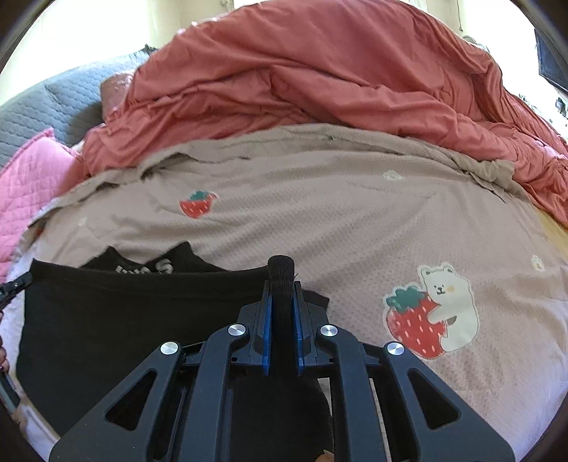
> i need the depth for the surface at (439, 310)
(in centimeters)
13.8 cm
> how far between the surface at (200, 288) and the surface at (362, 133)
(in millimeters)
315 mm
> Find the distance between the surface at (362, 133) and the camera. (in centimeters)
30.4 cm
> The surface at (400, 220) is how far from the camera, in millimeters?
218 mm
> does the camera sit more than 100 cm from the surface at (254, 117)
no
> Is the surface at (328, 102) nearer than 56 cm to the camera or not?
yes
